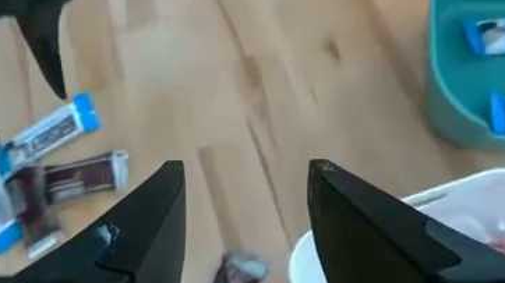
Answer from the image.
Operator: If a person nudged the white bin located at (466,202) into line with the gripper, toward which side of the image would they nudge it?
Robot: left
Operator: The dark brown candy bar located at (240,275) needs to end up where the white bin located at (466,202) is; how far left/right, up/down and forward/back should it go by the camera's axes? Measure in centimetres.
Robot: right: 13.1 centimeters, then up: 5.6 centimeters, then back: 3.7 centimeters
